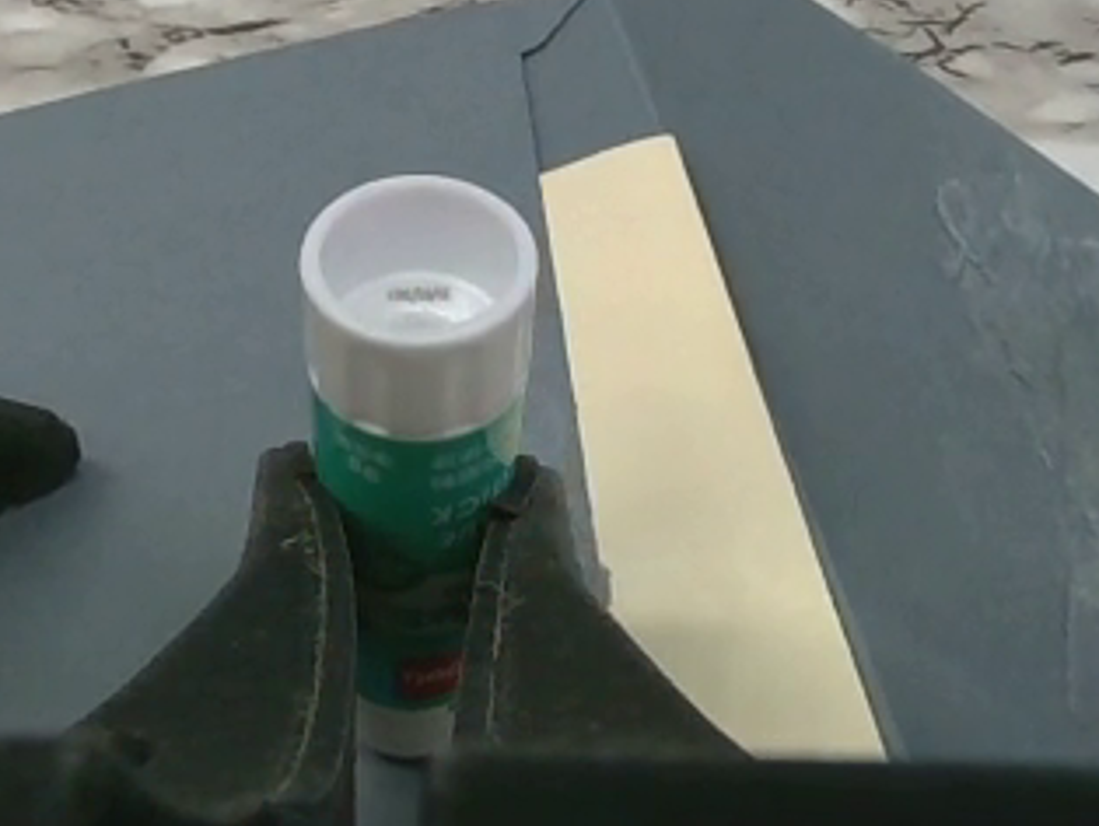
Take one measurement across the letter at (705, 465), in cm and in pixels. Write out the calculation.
True size ≈ 2.6 cm
Opposite edges: (593, 504), (779, 440)
Size in the image = √((779 - 593)² + (504 - 440)²) = 197 px
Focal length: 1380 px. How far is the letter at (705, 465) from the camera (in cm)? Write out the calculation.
Depth = focal length · true size / size in the image = 1380 · 2.6 / 197 = 18.2 cm
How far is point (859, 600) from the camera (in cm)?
16.8
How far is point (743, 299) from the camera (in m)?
0.195
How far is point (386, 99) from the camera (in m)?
0.222
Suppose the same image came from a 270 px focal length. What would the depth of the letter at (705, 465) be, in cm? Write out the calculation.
Depth = focal length · true size / size in the image = 270 · 2.6 / 197 = 3.6 cm
